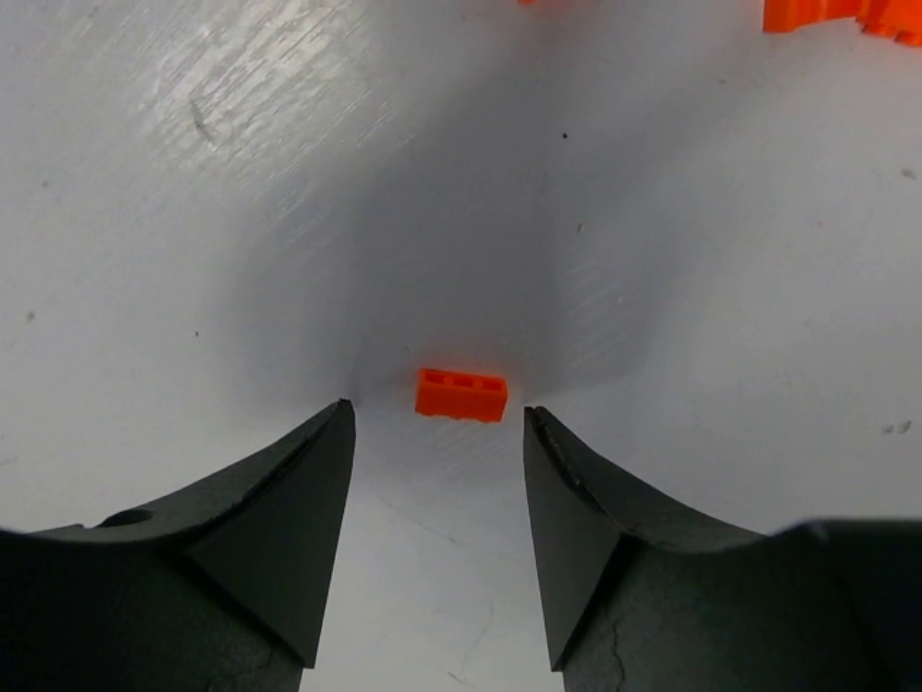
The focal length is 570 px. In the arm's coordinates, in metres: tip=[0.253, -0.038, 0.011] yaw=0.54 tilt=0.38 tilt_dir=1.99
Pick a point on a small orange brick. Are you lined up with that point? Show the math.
Small orange brick: at (461, 394)
Where the gripper would land: (436, 408)
Error right in the image ≈ 0.007 m
Error up in the image ≈ 0.004 m
Image right, in the arm's axes = (cos(yaw), sin(yaw)) = (cos(0.54), sin(0.54)) = (0.858, 0.514)
Image up, in the arm's axes = (-sin(yaw), cos(yaw)) = (-0.514, 0.858)
Move = error right × image right + error up × image up = 0.007 × (0.858, 0.514) + 0.004 × (-0.514, 0.858) = (0.004, 0.007) m
New position = tip + move = (0.253, -0.038) + (0.004, 0.007) = (0.257, -0.031) m
Length of the move = √(0.004² + 0.007²) = 0.008 m
Lined up (within 0.02 m)? 0.008 < 0.02, so yes
